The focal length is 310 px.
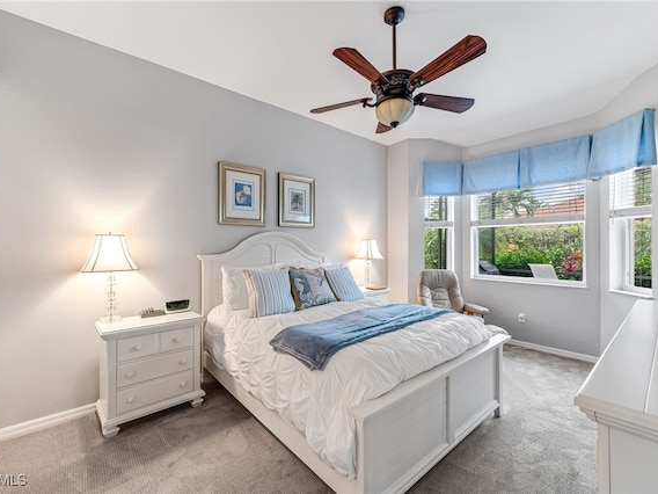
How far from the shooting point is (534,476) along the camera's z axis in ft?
5.93

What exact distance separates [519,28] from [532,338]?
3.57 meters

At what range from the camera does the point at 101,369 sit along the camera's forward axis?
7.21 feet

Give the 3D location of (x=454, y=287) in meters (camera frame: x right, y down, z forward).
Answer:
(1.69, 0.54, 4.22)

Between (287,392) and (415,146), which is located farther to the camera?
(415,146)

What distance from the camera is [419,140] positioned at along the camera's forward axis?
14.8ft

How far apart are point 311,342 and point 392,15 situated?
7.03ft

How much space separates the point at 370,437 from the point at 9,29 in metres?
3.40

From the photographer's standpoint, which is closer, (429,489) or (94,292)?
(429,489)

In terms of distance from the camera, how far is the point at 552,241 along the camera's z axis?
4.10 meters

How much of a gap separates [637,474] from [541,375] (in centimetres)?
319

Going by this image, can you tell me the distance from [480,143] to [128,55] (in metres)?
4.42

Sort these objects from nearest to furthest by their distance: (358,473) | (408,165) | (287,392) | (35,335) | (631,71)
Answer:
(358,473) → (287,392) → (35,335) → (631,71) → (408,165)

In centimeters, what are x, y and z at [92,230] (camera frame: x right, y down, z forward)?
(-185, -13, 231)

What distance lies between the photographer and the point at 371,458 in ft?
4.75

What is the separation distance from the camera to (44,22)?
2102 mm

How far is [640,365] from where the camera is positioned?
830mm

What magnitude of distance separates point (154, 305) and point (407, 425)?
2209 millimetres

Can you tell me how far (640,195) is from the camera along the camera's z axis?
3.23 m

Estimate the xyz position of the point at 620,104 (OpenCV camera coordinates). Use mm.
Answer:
(2953, -1442, 3230)

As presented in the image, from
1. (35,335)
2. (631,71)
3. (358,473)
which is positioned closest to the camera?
(358,473)

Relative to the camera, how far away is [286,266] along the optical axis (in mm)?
3135
